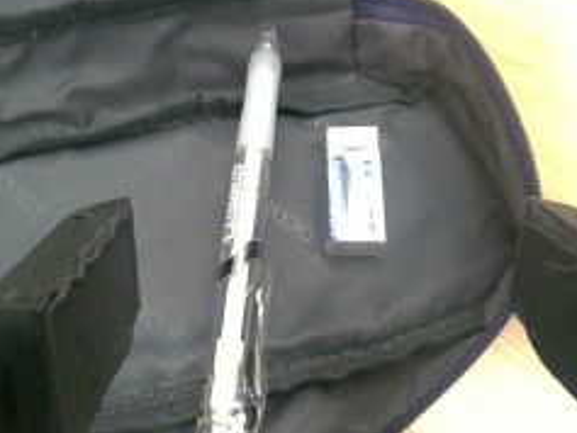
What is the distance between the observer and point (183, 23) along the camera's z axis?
0.599 feet

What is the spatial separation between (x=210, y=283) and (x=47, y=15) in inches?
4.13

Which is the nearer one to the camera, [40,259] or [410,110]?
[40,259]

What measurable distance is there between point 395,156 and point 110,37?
107 millimetres

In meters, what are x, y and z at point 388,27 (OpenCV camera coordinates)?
(0.035, -0.067, 0.184)

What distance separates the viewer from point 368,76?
0.198m

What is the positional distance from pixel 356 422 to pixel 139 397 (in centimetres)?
5.8

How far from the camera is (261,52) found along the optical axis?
0.587ft

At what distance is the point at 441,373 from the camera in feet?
0.418

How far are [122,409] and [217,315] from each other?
0.116 ft

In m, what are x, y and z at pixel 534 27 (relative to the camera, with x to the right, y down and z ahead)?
(0.104, -0.080, 0.221)

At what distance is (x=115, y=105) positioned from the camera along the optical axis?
18.8 cm

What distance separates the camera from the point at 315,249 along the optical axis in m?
0.167

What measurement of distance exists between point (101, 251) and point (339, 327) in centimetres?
8.7

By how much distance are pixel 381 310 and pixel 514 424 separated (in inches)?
2.01

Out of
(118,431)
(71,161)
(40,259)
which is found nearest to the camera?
(40,259)

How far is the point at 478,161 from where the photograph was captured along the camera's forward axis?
7.00 inches

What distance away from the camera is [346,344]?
148mm

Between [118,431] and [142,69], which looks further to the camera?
[142,69]

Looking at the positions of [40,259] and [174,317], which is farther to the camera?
[174,317]

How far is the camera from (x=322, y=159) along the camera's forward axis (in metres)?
0.181

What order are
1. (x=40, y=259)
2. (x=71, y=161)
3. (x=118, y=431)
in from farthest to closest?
(x=71, y=161)
(x=118, y=431)
(x=40, y=259)

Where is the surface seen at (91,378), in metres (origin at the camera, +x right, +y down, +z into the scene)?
(-0.029, 0.024, 0.077)
